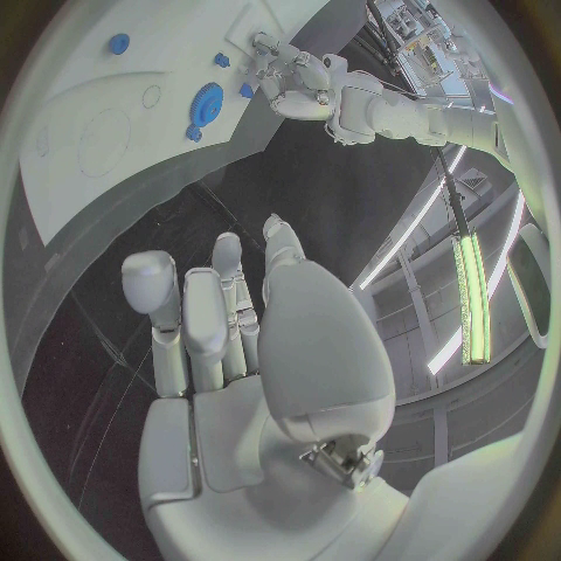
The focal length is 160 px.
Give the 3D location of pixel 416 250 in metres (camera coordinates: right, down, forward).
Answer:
(2.553, -0.429, 2.170)

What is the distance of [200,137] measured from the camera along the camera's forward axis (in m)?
0.18

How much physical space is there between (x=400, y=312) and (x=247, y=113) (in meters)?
3.16

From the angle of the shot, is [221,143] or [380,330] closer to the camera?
[221,143]

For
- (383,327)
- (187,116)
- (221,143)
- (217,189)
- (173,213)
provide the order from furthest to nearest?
(383,327) → (217,189) → (173,213) → (221,143) → (187,116)

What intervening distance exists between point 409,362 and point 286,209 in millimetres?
2663

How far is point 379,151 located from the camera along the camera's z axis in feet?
2.71

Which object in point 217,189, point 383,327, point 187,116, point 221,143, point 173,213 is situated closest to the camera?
point 187,116

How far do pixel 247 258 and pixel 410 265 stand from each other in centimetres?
286.5

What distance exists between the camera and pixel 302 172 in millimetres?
881

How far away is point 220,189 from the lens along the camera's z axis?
33.54 inches

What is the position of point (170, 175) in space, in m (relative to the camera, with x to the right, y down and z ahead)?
(-0.183, -0.145, 0.216)

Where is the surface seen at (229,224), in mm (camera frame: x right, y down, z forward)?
(-269, -260, 886)

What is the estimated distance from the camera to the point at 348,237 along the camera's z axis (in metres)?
1.11

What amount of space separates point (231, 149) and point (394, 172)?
1207 mm

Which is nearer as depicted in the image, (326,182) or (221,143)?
(221,143)

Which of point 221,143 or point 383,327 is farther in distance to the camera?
point 383,327

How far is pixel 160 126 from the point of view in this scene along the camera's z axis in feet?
0.41

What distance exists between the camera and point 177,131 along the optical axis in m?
0.15

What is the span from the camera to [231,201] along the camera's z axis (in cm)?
89.8

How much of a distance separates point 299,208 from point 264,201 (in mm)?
231

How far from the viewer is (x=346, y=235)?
1.10 m

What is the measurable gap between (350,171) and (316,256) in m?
0.55
